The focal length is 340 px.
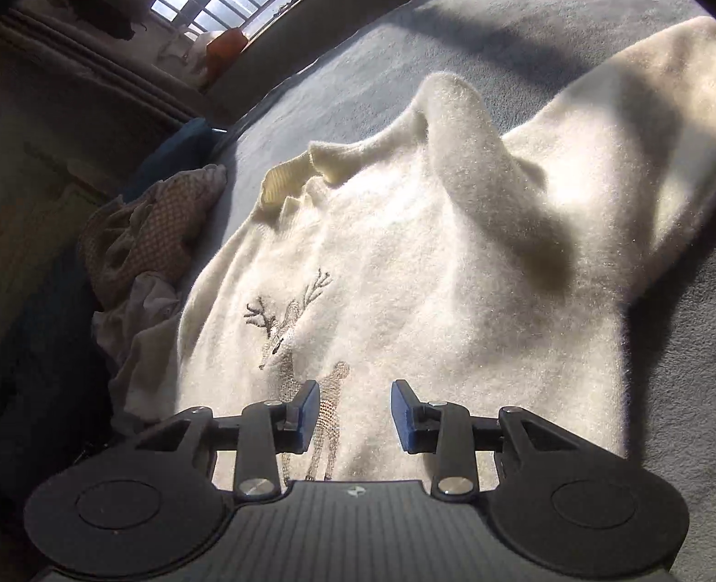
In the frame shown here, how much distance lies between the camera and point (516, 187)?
0.486 ft

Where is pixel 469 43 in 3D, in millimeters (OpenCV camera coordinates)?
(134, -304, 319)

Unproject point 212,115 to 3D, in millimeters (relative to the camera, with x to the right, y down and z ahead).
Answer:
(-720, -884, 1432)

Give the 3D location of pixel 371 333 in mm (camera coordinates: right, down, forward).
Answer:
(8, 27, 218)

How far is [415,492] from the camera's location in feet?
0.18

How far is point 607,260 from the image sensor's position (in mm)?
127

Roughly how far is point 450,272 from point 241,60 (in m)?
1.64

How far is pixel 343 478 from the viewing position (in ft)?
0.60

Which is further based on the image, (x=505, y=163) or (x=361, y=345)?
(x=361, y=345)

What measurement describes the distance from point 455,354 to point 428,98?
16.8cm

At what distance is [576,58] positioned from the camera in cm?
20.6

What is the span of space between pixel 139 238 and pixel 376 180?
1.571 feet

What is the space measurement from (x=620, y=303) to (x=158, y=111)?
1.72 metres

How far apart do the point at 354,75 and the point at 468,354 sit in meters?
0.51

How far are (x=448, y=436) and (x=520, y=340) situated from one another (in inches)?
3.68

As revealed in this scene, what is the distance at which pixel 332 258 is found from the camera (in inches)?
10.74

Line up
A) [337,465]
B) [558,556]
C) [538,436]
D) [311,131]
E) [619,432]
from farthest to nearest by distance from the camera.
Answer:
1. [311,131]
2. [337,465]
3. [619,432]
4. [538,436]
5. [558,556]

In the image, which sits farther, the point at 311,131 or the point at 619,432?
the point at 311,131

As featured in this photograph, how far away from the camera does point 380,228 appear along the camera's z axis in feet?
0.82

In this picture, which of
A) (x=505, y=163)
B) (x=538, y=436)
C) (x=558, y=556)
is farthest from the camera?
(x=505, y=163)

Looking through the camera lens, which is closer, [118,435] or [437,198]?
[437,198]

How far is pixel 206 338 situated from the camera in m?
0.37

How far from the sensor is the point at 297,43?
1.18 m
